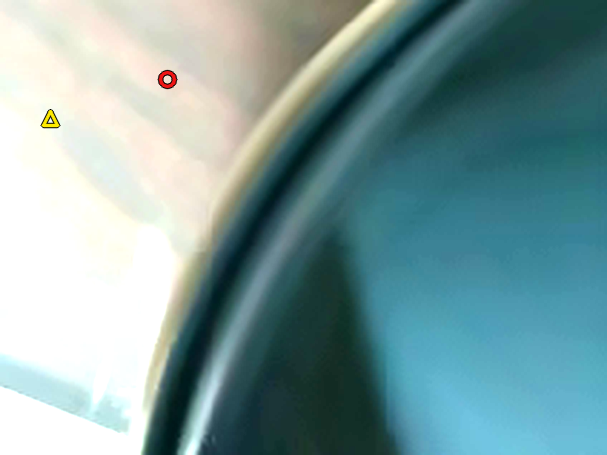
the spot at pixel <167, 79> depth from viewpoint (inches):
7.0
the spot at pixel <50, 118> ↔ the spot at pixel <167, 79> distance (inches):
0.9
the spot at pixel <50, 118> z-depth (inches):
6.9
